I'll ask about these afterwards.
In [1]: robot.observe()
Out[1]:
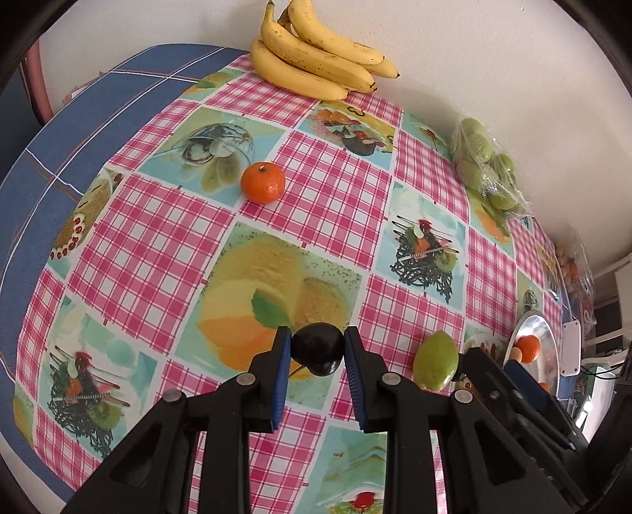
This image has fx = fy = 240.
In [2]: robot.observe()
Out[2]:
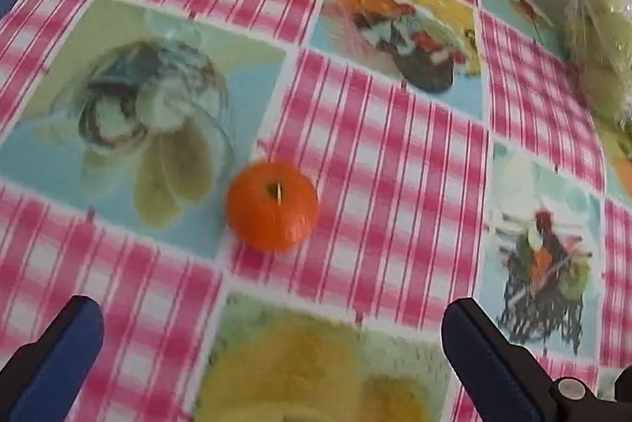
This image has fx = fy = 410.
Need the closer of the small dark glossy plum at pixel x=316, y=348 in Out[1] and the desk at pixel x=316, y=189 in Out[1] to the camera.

The small dark glossy plum.

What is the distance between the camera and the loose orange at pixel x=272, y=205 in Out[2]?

153 millimetres.

